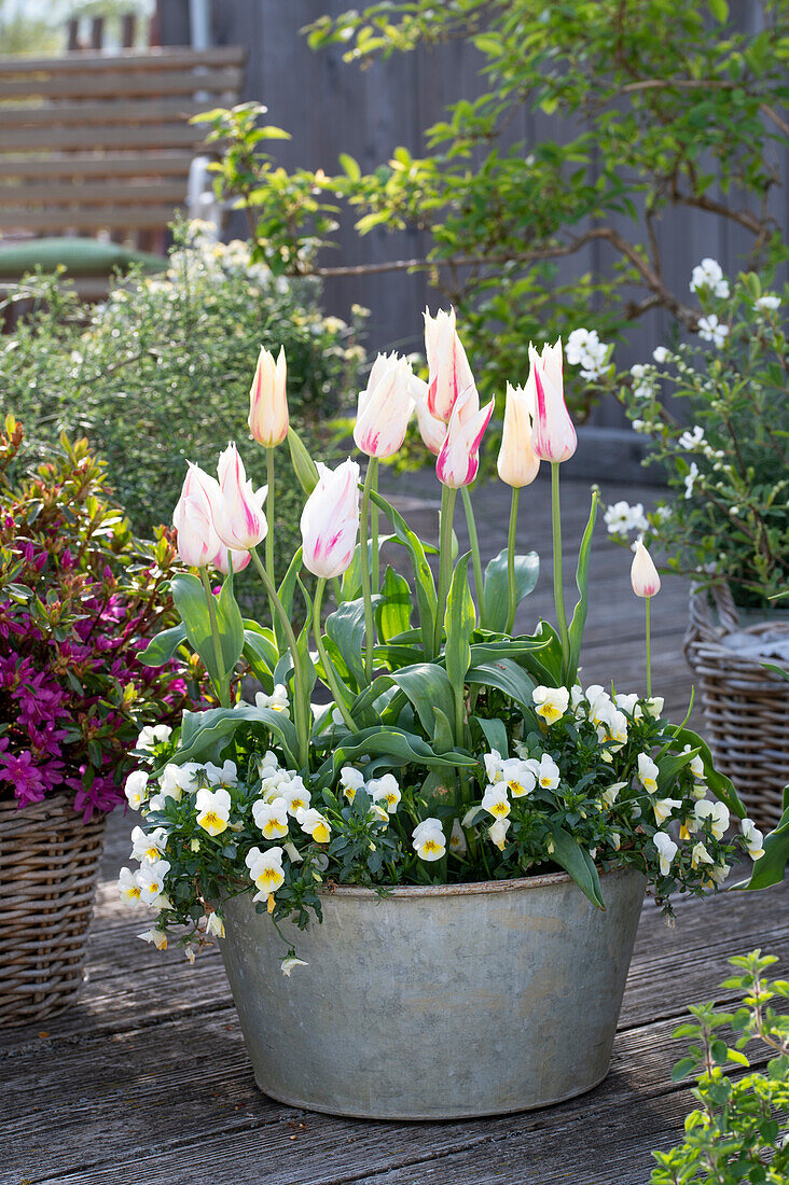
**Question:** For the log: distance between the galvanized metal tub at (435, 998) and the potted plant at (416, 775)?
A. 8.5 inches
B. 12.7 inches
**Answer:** A

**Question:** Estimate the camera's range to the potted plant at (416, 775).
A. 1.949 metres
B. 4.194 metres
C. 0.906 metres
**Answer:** A

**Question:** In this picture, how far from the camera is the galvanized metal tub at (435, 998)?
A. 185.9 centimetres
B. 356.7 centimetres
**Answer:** A

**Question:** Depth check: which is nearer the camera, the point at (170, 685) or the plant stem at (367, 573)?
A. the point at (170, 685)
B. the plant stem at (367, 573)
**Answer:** B

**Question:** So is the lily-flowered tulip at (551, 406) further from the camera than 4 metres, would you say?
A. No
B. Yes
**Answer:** A

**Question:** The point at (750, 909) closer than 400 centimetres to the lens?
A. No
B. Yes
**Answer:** B

